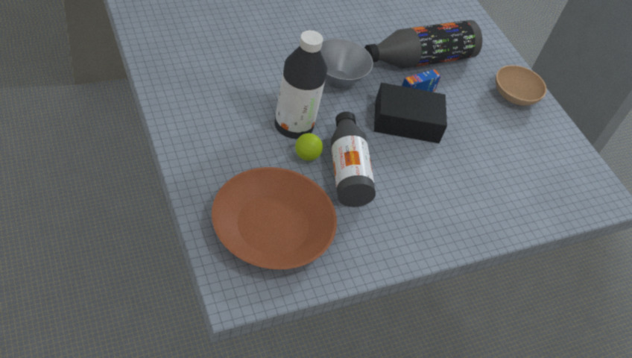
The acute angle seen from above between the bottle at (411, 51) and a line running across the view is 22 deg.
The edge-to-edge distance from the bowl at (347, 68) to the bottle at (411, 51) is 0.9 cm.
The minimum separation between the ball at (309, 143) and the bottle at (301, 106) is 1.5 cm.
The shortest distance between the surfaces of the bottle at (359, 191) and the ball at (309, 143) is 1.3 cm.
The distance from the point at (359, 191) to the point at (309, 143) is 10.4 cm.
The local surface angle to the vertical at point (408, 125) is 0 deg.
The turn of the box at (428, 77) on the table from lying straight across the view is 30 deg.
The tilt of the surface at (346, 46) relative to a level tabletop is 62 deg.
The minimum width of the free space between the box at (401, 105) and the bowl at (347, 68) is 2.4 cm.
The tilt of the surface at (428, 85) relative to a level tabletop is 90 deg.
